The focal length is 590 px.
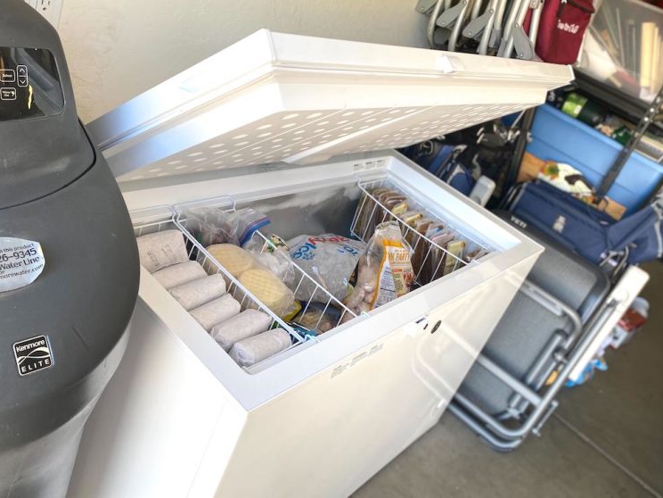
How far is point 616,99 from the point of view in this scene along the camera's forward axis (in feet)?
7.51

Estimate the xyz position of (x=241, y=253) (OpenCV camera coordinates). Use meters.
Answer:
(-0.20, 0.01, 1.30)

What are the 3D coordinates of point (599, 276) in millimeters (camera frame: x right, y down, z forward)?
(936, 95, 2058)

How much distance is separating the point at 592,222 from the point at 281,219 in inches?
49.5

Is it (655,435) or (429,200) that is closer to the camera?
(429,200)

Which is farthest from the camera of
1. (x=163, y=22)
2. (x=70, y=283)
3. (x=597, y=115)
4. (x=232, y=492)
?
(x=597, y=115)

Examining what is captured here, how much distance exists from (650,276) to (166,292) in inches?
166

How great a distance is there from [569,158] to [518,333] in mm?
771

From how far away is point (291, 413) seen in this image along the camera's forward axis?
1000 mm

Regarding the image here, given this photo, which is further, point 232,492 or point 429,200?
point 429,200

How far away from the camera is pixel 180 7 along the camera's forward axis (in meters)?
1.28

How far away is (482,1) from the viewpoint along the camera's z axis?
1.94m

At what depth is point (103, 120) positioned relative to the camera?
98 cm

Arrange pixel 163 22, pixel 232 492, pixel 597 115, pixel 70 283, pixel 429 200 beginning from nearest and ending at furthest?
1. pixel 70 283
2. pixel 232 492
3. pixel 163 22
4. pixel 429 200
5. pixel 597 115

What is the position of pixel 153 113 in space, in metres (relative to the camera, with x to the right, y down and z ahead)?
(-0.28, -0.21, 0.91)

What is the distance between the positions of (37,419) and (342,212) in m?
1.27

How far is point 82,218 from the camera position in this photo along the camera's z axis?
703mm

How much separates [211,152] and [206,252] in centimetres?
23

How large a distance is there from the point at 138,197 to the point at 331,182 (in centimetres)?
61

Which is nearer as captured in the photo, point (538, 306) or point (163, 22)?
point (163, 22)

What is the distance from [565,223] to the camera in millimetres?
2255

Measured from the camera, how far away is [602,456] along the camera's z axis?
252 cm

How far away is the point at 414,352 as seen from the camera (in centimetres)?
139
